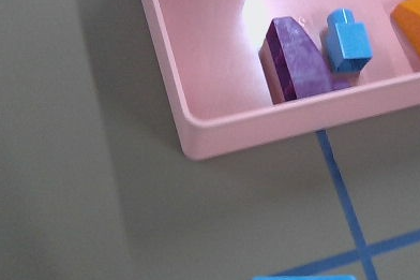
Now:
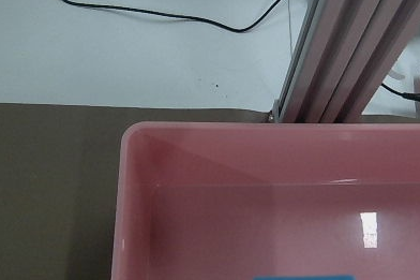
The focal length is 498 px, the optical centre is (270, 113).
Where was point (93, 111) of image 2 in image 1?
out of view
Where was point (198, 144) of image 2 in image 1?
out of view
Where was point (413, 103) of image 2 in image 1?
out of view
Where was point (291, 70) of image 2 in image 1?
out of view
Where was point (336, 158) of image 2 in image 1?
out of view
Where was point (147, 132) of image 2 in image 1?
out of view
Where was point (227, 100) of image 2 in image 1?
out of view
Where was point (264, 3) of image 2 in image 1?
out of view
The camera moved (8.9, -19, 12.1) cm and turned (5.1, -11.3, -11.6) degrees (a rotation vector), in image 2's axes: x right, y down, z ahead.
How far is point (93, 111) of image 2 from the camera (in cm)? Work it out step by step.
Same point in image 1: out of view, so can't triangulate
Depth by eye ≈ 43.0 cm
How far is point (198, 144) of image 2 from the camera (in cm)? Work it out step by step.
Same point in image 1: out of view, so can't triangulate
Depth by eye ≈ 34.6 cm
